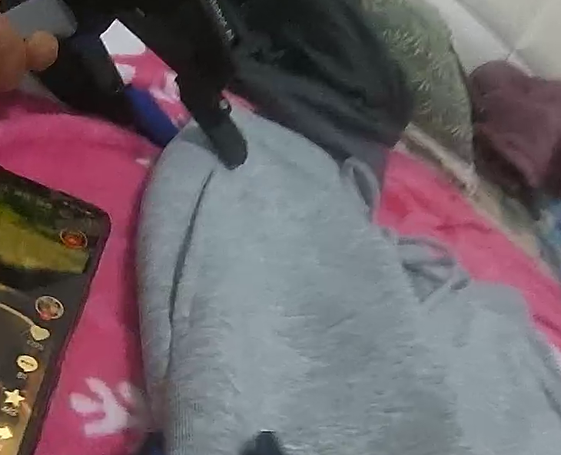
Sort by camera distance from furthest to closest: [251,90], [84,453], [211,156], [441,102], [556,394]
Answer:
[441,102]
[251,90]
[556,394]
[211,156]
[84,453]

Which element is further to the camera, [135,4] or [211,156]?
[211,156]

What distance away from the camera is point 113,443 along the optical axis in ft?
0.49

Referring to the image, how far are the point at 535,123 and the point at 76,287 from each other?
782 millimetres

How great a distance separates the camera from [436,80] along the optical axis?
0.66 metres

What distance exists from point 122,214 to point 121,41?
0.21 metres

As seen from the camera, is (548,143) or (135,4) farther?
(548,143)

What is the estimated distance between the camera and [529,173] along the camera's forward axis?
0.79 metres

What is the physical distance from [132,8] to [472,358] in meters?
0.27

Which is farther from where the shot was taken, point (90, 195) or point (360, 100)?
point (360, 100)

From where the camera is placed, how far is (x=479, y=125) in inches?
30.72

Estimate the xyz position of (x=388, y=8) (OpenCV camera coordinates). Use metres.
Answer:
(0.124, -0.247, 0.605)

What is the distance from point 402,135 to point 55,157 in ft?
1.69

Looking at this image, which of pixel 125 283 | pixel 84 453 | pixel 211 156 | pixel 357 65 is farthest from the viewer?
pixel 357 65

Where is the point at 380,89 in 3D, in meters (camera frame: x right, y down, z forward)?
(0.109, -0.150, 0.603)

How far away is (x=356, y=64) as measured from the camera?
1.853 ft

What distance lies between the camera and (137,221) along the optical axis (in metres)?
0.24

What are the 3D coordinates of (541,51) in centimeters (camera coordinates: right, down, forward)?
(50.1, -34.8, 98.4)

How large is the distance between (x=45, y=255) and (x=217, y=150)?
0.386 feet

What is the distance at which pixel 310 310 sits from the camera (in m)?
0.22

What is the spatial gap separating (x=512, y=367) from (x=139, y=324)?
0.931 feet

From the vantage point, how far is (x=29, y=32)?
0.21 metres

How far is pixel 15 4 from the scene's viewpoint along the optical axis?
0.20 metres
